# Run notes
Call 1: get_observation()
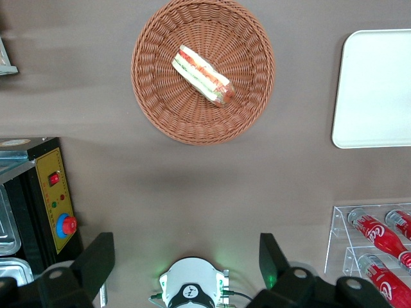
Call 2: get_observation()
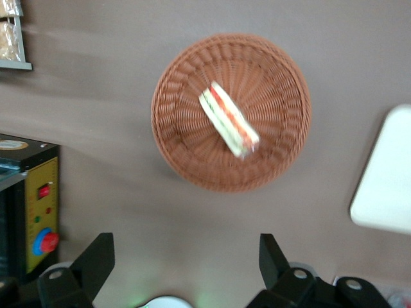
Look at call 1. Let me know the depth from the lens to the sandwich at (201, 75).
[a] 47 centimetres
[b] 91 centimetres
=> a
